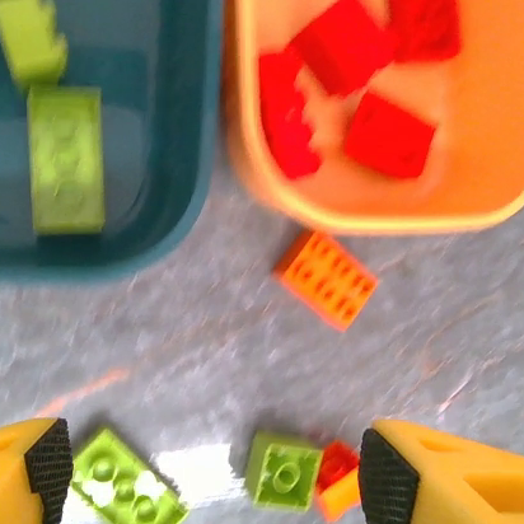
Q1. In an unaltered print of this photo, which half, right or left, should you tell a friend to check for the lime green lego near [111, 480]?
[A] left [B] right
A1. A

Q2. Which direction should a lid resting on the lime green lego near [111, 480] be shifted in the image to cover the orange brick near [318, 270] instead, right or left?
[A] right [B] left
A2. A

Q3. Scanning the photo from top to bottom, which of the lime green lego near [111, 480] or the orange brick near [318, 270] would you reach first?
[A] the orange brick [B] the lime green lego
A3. A

